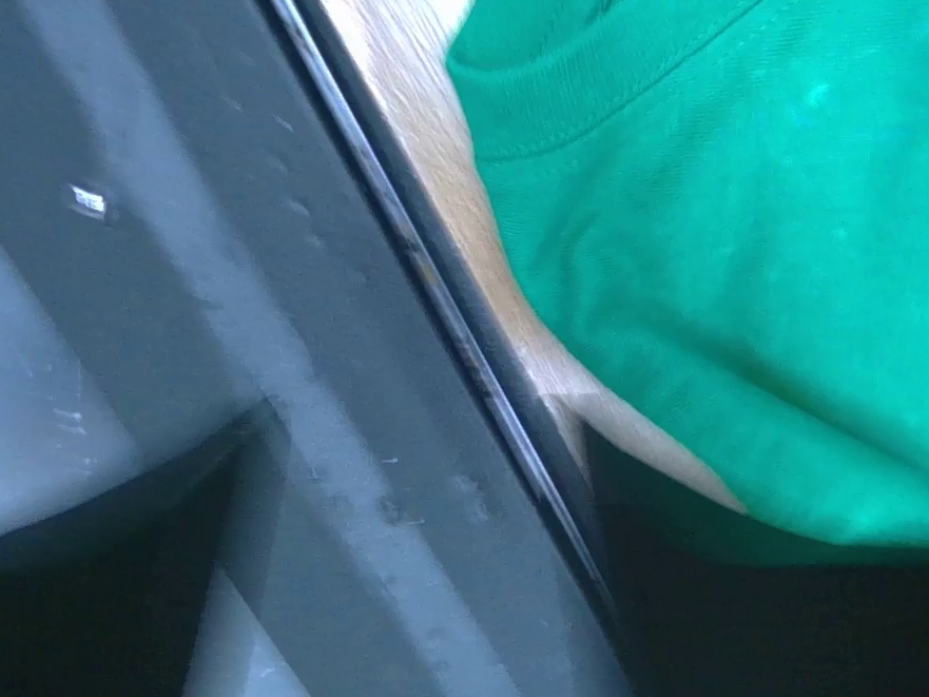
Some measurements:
Operator: How far apart are the jaw tips and the rail @ [437, 288] in centimetres? A rough figure will do. Digits only.
Robot: 4
